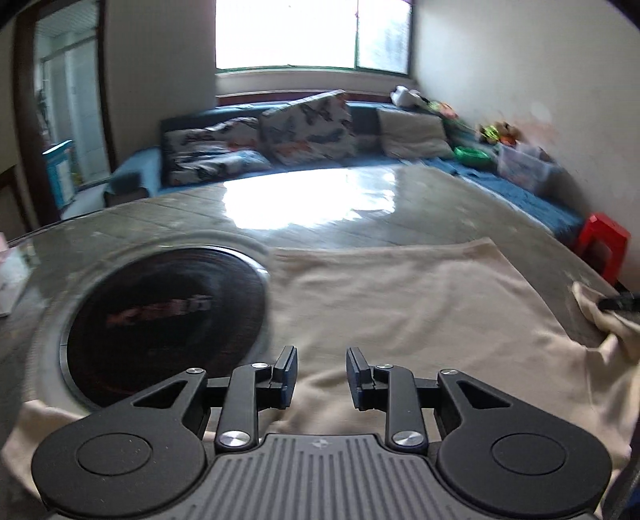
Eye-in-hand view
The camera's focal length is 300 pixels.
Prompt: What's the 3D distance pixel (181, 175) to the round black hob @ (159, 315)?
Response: 147.5 centimeters

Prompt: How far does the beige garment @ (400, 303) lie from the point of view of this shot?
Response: 26.7 centimeters

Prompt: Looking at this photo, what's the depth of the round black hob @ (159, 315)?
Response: 25.9 centimeters

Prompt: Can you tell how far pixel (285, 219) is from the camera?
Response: 41.5 centimeters

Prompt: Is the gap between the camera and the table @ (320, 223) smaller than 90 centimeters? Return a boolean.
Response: true

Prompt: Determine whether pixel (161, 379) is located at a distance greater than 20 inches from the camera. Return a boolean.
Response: false

